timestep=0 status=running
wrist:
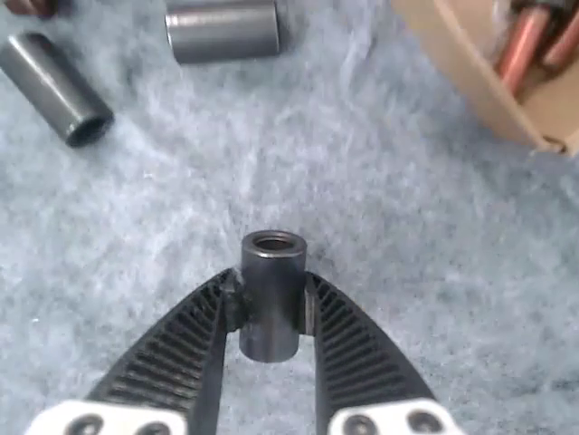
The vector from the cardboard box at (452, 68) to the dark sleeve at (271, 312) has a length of 9.6 centimetres.
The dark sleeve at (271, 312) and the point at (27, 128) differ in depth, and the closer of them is the dark sleeve at (271, 312).
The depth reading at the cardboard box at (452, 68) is 13.3 centimetres.
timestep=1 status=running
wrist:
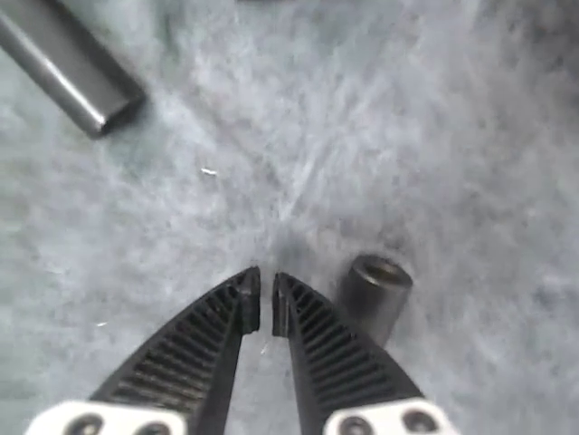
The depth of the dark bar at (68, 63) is 9.8 centimetres.
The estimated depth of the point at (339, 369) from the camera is 8.9 centimetres.
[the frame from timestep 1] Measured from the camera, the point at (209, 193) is 11.7 centimetres away.
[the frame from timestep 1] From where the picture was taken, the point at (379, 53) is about 10.8 centimetres away.
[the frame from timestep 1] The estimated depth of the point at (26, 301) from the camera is 12.6 centimetres.
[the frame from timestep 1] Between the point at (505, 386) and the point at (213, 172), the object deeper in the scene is the point at (505, 386).
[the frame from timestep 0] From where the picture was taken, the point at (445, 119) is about 14.9 centimetres away.
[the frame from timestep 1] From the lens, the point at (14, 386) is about 13.5 centimetres away.
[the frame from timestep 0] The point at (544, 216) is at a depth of 15.7 centimetres.
